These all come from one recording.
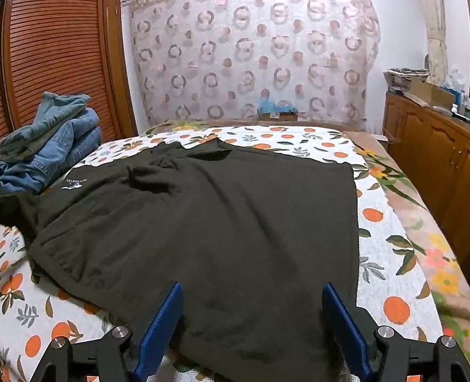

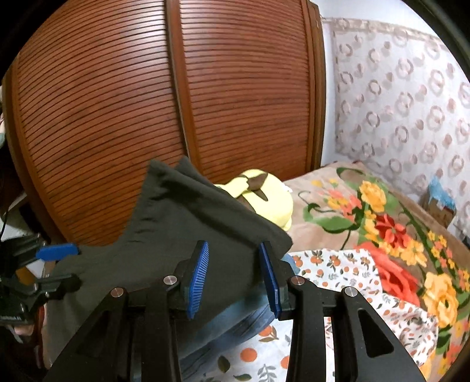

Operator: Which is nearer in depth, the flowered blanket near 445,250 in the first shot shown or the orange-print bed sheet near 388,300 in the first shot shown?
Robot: the orange-print bed sheet
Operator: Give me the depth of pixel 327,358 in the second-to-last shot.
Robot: 3.4 in
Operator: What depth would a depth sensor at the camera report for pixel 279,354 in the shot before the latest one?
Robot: 3.7 in
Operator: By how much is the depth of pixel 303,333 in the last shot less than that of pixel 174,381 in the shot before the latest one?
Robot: 1.7 in
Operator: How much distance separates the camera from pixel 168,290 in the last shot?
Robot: 2.6 in
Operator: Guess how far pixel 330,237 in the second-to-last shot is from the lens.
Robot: 6.3 in
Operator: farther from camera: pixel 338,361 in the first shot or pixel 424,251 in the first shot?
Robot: pixel 424,251 in the first shot
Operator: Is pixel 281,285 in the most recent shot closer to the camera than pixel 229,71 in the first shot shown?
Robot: yep
